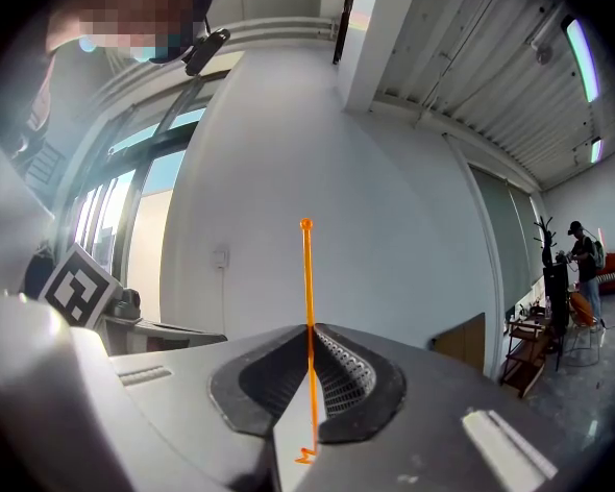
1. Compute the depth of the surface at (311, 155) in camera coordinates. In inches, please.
Around 34.7 in.
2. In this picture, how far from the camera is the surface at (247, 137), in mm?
909 mm or so.
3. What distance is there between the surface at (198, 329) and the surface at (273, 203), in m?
The distance is about 0.753 m.
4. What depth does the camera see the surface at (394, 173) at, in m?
0.893 m, roughly.
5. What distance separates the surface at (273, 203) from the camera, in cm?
80.2 cm from the camera.
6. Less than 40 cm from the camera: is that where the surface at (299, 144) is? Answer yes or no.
no
